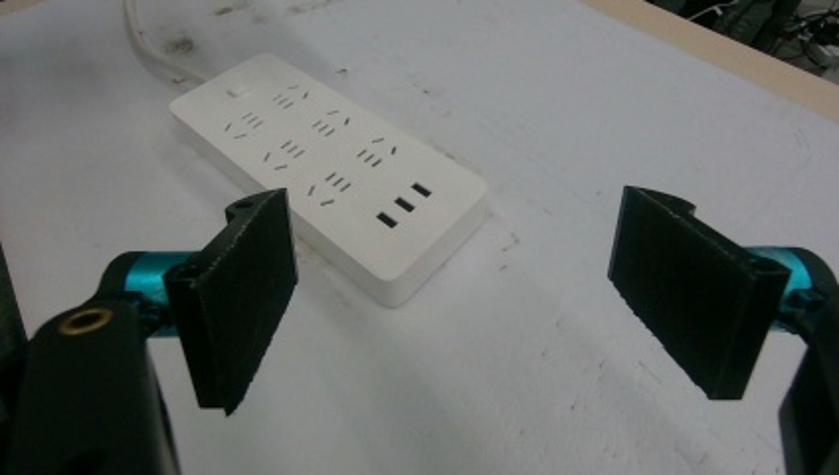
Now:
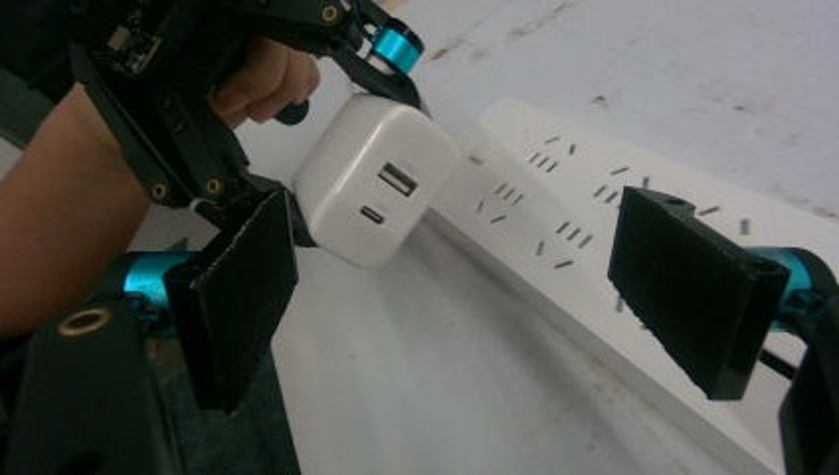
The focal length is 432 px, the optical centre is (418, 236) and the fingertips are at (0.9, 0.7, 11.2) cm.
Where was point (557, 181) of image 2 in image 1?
[290, 115]
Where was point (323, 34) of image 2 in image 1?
out of view
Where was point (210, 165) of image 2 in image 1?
out of view
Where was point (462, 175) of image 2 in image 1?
[218, 104]
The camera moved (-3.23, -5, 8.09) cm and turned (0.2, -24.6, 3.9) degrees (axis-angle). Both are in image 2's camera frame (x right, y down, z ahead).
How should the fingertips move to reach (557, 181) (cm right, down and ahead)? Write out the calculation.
Match in image 1: (290, 115)
Lens distortion: small
With the camera's turn undone = (290, 115) rotated by (-0.2, 24.6, -3.9) degrees = (472, 123)
Parallax in x = 472 - 557 = -85 px
Pixels from centre = 472 - 418 = 54 px
Depth = (focal length * move right - pixels from centre * move ahead) / parallax = (432 * (-3.23) - 54 * 8.09) / (-85) = (-1395.36 - 436.86) / (-85) = -1832.22 / (-85) = 21.6 cm
Right of the camera = (x - centre x) * depth / focal length = (557 - 418) * 21.6 / 432 = 7.0 cm
Down from the camera = (y - centre y) * depth / focal length = (181 - 236) * 21.6 / 432 = -2.8 cm
From the fingertips = (right, down, depth) - fingertips = (7.0, -2.8, 21.6) - (0.9, 0.7, 11.2) = (6.1, -3.5, 10.4) cm
If I closed now, would that point be between the fingertips? no
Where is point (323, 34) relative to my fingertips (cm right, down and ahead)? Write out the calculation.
Match in image 1: out of view, so can't triangulate
Depth ≈ 14.8 cm
Right of the camera = (x - centre x) * depth / focal length = (323 - 418) * 14.8 / 432 = -3.3 cm
Down from the camera = (y - centre y) * depth / focal length = (34 - 236) * 14.8 / 432 = -6.9 cm
From the fingertips = (right, down, depth) - fingertips = (-3.3, -6.9, 14.8) - (0.9, 0.7, 11.2) = (-4.2, -7.6, 3.6) cm
If I closed now, would that point be between the fingertips? no
